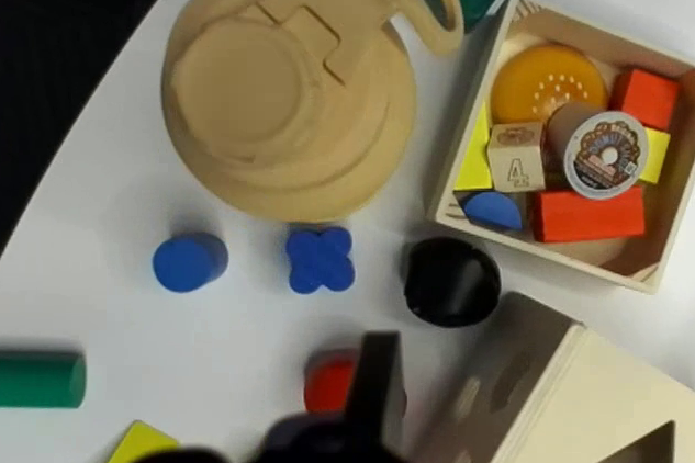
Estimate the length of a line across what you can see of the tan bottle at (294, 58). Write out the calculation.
True size ~ 8.6 cm
Opposite edges: (186, 3), (414, 120)
Size in the image = sqrt((414 - 186)**2 + (120 - 3)**2) = 256 px
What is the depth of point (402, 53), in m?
0.274
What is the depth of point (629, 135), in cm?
44.4
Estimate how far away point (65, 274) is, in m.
0.471
